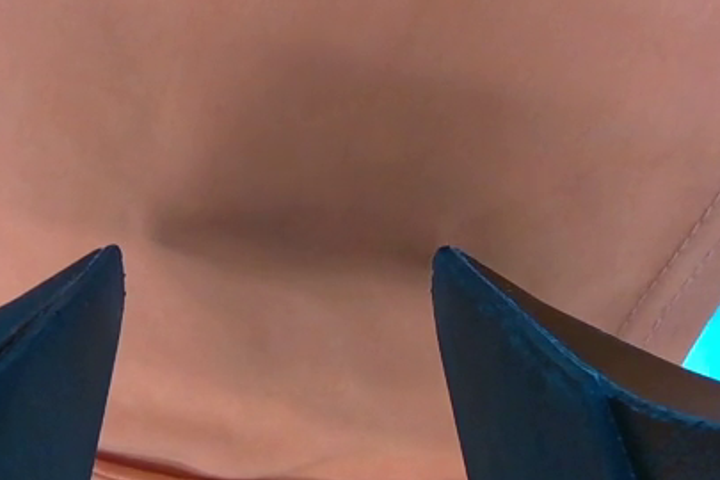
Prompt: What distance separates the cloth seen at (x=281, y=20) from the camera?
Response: The cloth sits about 135mm away.

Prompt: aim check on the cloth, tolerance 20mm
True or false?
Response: false

